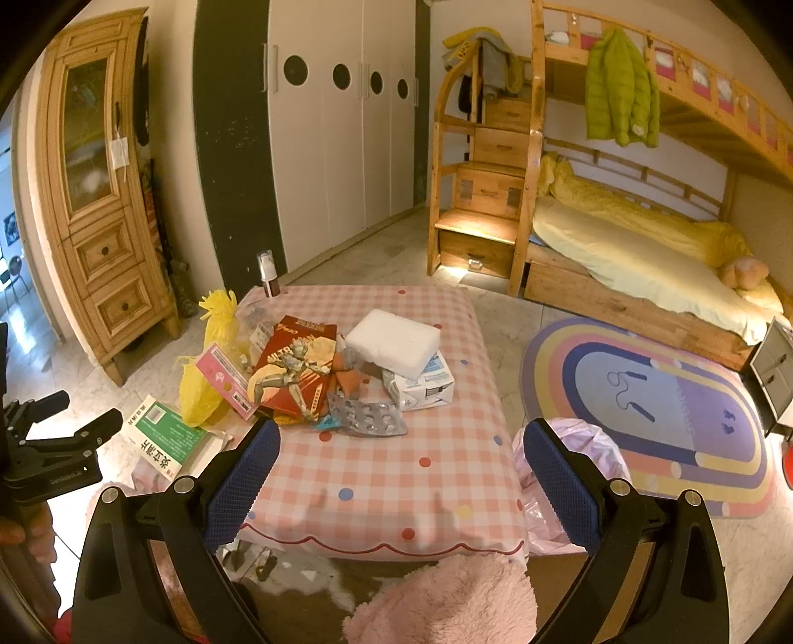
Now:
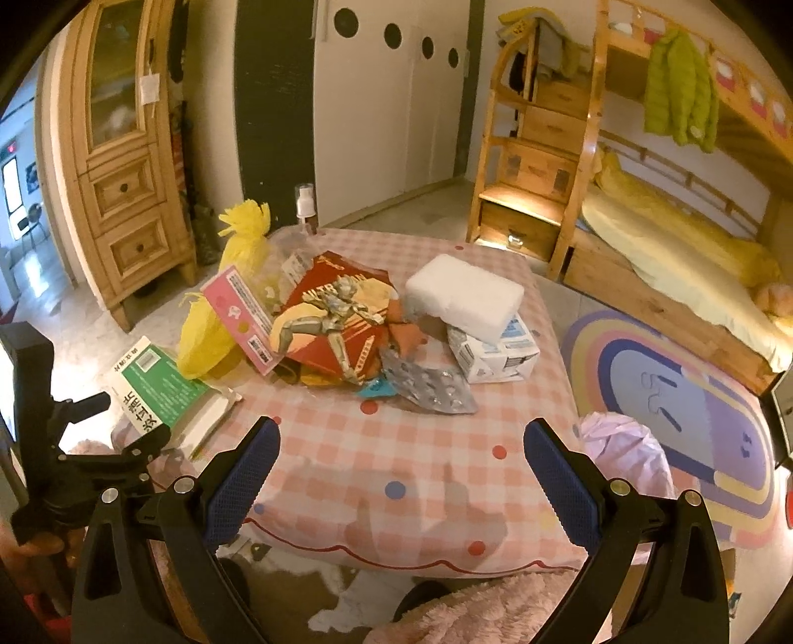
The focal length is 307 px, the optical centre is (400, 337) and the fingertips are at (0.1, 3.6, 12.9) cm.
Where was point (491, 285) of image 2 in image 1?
[410, 333]
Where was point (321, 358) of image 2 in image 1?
[285, 404]
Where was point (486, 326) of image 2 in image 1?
[405, 367]
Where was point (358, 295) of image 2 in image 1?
[309, 352]
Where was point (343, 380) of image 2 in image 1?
[304, 418]
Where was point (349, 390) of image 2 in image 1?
[310, 425]
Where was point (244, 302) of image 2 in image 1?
[225, 369]
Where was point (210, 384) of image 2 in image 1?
[208, 429]
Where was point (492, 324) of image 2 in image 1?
[409, 365]
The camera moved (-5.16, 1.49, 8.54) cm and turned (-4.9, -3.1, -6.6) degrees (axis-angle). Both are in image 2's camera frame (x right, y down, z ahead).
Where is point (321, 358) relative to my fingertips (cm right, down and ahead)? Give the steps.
In image 1: (285, 404)
Lens distortion: too large to triangulate
Estimated depth ≈ 23.7 cm
Right of the camera ≈ -6.3 cm
Down from the camera ≈ 1.7 cm
From the fingertips = (right, down, depth) − fingertips = (-6.3, 1.7, 23.7) − (0.1, 3.6, 12.9) = (-6.4, -1.9, 10.8) cm
Between the fingers? no
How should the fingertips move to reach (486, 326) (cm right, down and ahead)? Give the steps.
In image 1: (405, 367)
Lens distortion: small
With the camera's turn undone = (405, 367) rotated by (4.9, 3.1, 6.6) degrees = (420, 342)
Parallax in x = 420 − 486 = -66 px
Pixels from centre = 420 − 400 = 20 px
Depth = (focal length × move right − pixels from centre × move ahead) ÷ parallax = (307 × (-5.16) − 20 × 8.54) ÷ (-66) = (-1584.12 − 170.8) ÷ (-66) = -1754.92 ÷ (-66) = 26.6 cm
Right of the camera ≈ 7.6 cm
Down from the camera ≈ -1.0 cm
From the fingertips = (right, down, depth) − fingertips = (7.6, -1.0, 26.6) − (0.1, 3.6, 12.9) = (7.5, -4.6, 13.7) cm
Between the fingers? no
